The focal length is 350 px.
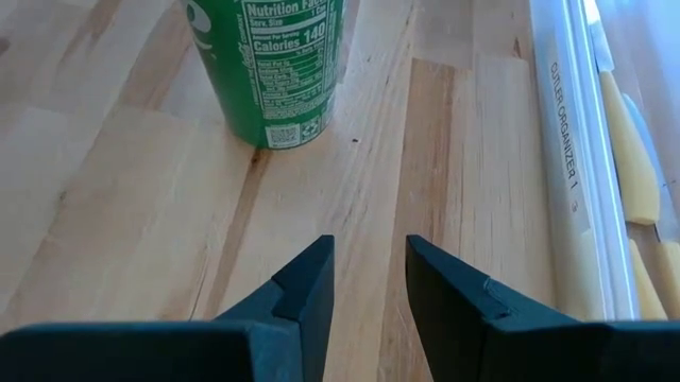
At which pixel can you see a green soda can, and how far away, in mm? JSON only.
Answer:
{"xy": [274, 64], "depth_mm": 131}

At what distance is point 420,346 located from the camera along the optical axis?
169 millimetres

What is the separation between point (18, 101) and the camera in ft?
0.66

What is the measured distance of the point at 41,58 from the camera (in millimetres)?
213

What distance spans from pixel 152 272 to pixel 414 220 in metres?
0.14

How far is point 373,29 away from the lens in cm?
24.8

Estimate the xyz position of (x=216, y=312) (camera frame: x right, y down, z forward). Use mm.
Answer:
(-60, 59, 167)

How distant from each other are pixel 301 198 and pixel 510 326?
0.15 meters

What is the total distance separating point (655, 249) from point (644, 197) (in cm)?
3.0

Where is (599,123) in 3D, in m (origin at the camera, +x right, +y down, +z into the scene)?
(0.125, -0.033, 0.164)

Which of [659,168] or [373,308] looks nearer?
[373,308]

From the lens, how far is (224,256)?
0.582 ft

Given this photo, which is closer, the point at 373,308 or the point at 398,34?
the point at 373,308

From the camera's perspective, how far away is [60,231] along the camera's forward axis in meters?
0.17

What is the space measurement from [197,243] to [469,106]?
18.8 centimetres

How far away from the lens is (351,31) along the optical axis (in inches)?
9.65

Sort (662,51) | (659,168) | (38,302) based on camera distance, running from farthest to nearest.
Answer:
(662,51) → (659,168) → (38,302)

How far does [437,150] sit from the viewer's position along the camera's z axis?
0.701 ft
